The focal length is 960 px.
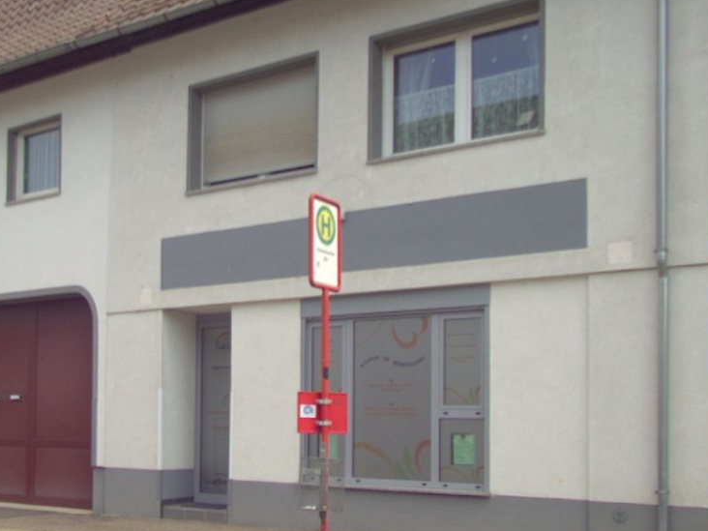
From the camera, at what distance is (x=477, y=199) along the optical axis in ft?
33.3

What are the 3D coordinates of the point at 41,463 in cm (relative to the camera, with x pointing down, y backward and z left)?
(272, -1308, 443)

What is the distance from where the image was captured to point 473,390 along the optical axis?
1005 cm

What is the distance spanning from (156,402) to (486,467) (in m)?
4.22

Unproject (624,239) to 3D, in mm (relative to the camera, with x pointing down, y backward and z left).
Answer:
(-195, -9460, -2370)

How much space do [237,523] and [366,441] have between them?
1908 millimetres

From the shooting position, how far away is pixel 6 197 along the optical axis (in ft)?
44.5

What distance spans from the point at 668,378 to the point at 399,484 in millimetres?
2778

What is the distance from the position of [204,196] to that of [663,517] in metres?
6.09

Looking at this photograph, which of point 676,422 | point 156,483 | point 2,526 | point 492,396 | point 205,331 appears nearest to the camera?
point 676,422

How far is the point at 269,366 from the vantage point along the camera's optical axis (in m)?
11.1

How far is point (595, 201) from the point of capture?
31.4 feet

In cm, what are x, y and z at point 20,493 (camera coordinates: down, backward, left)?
(319, -1320, 480)

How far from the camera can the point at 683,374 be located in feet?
29.7

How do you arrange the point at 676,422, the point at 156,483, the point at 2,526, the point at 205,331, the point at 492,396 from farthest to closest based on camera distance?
the point at 205,331 > the point at 156,483 > the point at 2,526 > the point at 492,396 > the point at 676,422

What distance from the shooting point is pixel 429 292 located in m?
10.4

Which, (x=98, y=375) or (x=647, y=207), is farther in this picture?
(x=98, y=375)

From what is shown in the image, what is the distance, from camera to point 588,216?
9.62m

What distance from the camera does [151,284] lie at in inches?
473

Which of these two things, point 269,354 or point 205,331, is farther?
point 205,331

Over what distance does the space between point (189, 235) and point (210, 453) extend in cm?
274

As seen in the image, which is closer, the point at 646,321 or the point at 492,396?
the point at 646,321

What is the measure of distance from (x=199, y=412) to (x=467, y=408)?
387 cm
